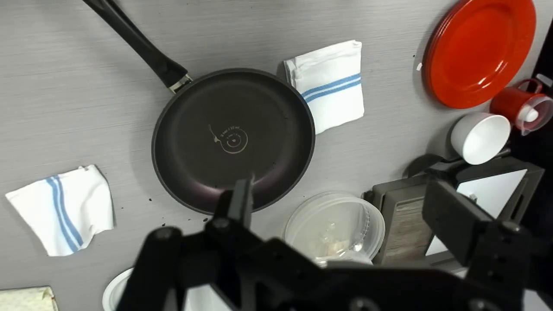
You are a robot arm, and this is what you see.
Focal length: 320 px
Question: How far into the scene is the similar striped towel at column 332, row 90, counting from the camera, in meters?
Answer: about 0.624 m

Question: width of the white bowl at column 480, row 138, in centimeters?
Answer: about 11.7 cm

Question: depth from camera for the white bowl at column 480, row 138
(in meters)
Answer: about 0.738 m

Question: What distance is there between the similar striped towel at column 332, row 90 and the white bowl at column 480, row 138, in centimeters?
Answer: about 39.0 cm

